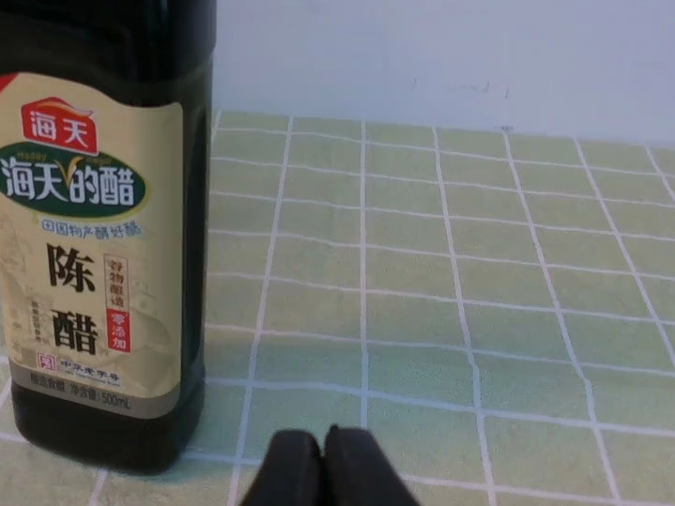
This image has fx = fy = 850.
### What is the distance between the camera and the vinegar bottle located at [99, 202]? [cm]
Depth: 23.8 centimeters.

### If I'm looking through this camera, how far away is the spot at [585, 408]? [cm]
It's 38.4 centimeters away.

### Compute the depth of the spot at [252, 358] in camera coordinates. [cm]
It's about 38.3 centimeters away.

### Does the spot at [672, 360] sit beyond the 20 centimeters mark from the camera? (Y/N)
Y

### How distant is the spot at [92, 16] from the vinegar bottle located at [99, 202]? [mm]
Straight line: 54 millimeters.

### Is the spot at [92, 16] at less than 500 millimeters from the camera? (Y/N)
Y

